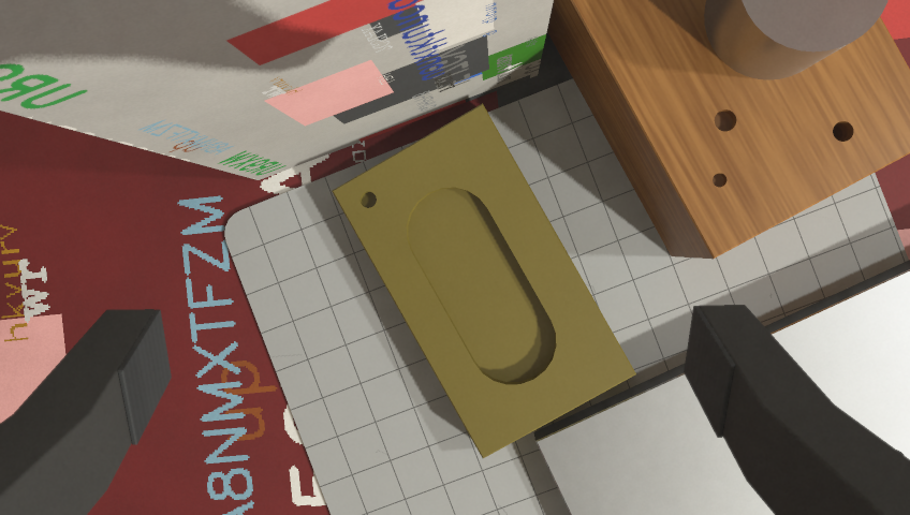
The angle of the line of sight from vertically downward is 3°.
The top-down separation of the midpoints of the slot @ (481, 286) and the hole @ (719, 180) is 3.2in.
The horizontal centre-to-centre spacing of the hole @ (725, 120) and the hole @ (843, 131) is 1.4in.
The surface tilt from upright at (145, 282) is 90°.
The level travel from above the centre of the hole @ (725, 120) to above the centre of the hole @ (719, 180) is 0.7in.
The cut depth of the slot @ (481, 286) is 0.2in.
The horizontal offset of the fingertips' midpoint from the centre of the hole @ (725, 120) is 3.7in.
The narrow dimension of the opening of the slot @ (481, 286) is 1.2in.
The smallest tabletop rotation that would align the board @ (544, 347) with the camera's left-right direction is 60°.
